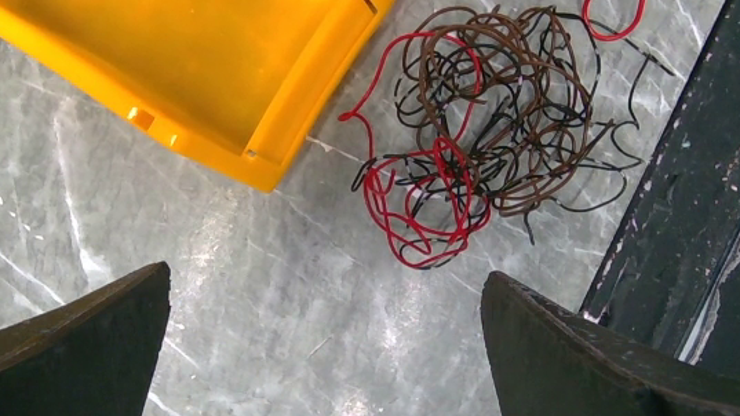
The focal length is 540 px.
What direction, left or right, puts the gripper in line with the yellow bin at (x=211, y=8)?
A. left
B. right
A. left

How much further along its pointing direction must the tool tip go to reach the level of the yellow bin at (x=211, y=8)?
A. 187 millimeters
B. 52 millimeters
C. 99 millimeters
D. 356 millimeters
A. 187 millimeters

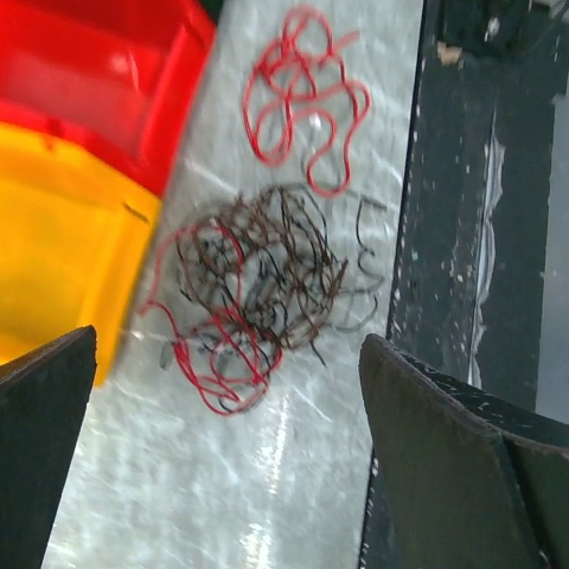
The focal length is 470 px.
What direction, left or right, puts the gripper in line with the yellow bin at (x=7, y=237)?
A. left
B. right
A. left

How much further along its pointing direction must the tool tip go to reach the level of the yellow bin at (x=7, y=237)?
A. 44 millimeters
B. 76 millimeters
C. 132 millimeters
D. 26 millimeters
C. 132 millimeters

